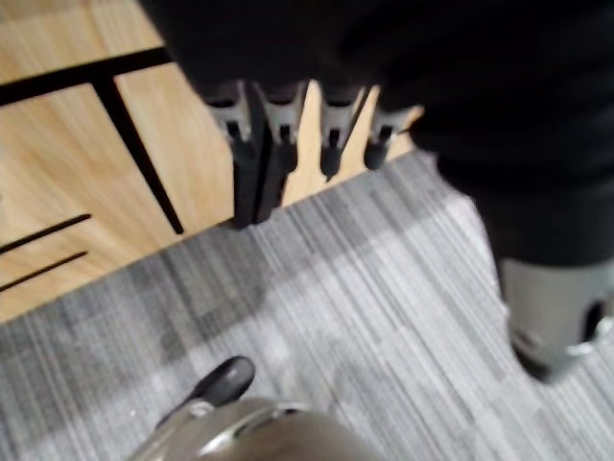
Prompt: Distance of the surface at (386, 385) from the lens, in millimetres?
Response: Roughly 681 mm.

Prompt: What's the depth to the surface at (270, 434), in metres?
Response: Roughly 0.171 m.

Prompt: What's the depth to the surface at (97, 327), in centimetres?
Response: Roughly 60.3 cm.

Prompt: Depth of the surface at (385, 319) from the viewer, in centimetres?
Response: Roughly 72.9 cm.

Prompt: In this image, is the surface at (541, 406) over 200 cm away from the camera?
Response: No.

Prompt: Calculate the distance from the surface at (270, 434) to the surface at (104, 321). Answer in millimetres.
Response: Roughly 607 mm.

